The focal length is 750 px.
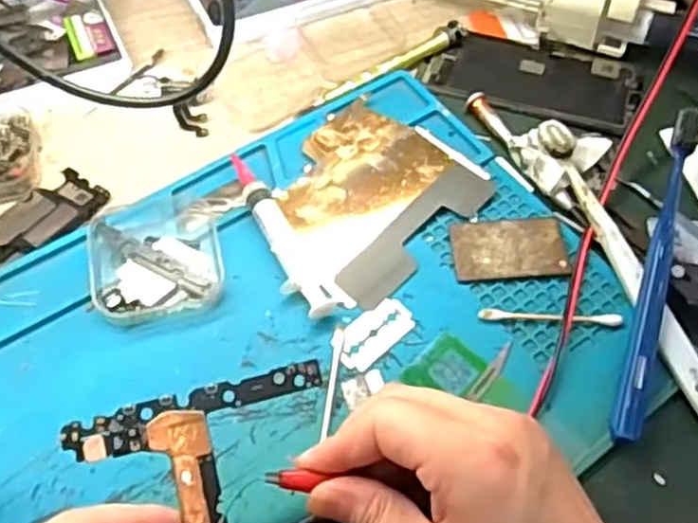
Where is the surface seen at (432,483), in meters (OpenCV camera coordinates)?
(0.030, 0.078, 0.268)

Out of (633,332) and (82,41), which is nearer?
(633,332)

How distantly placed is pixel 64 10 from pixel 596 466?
0.431 metres

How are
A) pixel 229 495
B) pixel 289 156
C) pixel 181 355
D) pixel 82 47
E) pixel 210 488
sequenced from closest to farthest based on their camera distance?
1. pixel 210 488
2. pixel 229 495
3. pixel 181 355
4. pixel 289 156
5. pixel 82 47

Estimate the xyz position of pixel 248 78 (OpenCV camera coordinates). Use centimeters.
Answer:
(-6.3, -11.9, 47.9)

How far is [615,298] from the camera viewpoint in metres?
0.383

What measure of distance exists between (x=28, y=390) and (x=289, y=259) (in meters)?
0.136

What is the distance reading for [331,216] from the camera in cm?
41.0

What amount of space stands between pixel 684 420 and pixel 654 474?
0.031 meters

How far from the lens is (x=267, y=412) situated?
0.354m

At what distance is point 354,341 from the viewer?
1.217 ft

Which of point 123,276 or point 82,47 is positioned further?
point 82,47

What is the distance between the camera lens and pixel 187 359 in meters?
0.370

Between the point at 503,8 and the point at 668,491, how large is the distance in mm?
335

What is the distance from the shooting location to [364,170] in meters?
0.425

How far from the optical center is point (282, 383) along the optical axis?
31.1 cm

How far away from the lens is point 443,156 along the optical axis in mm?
428

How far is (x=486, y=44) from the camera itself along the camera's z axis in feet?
1.607

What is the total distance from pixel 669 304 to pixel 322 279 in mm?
174

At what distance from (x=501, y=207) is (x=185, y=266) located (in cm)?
17.4

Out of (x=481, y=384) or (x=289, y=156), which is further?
(x=289, y=156)

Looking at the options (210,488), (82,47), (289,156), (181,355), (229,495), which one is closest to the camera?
(210,488)

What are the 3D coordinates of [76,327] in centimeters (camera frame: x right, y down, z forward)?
(-13.3, 3.1, 37.7)
